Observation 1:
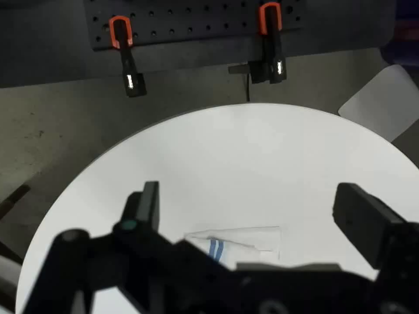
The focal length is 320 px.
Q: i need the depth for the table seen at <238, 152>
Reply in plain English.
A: From the viewpoint of this photo, the table seen at <238, 152> is 58.7cm away.
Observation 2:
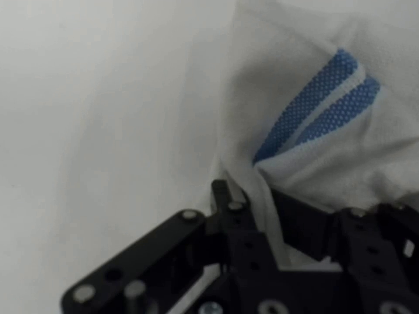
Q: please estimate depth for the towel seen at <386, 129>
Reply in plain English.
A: The distance from the camera to the towel seen at <386, 129> is 13.9cm.
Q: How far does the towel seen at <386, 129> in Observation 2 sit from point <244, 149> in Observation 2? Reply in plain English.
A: The segment joining point <244, 149> in Observation 2 and the towel seen at <386, 129> in Observation 2 has a length of 5.9cm.
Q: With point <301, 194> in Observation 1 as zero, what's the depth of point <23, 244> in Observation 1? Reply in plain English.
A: Relative to point <301, 194> in Observation 1, point <23, 244> in Observation 1 is further back by 73.3cm.
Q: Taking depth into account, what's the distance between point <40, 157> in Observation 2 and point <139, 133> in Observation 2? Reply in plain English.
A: From point <40, 157> in Observation 2 to point <139, 133> in Observation 2 it is 8.6cm.
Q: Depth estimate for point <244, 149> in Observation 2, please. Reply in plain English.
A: From the lens, point <244, 149> in Observation 2 is about 15.5cm away.
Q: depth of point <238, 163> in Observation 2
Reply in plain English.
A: Point <238, 163> in Observation 2 appears at a camera distance of 15.3cm.
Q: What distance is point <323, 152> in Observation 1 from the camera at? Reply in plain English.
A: Point <323, 152> in Observation 1 lies at roughly 60.6cm from the camera.
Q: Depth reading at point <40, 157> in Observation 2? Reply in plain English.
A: The distance from the camera to point <40, 157> in Observation 2 is 22.6cm.
